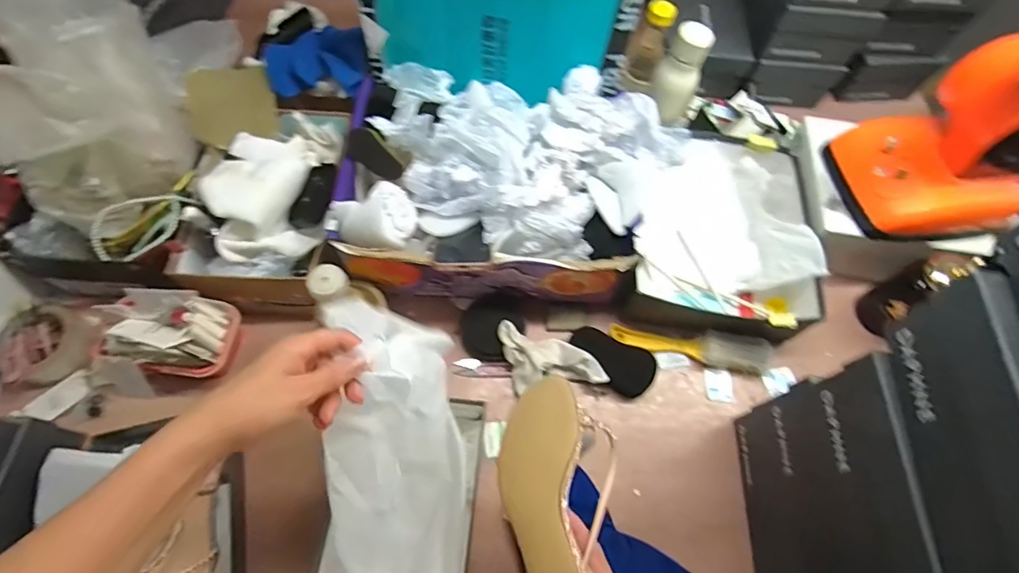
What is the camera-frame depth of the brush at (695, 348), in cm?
68.4
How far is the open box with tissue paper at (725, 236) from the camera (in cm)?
72.9
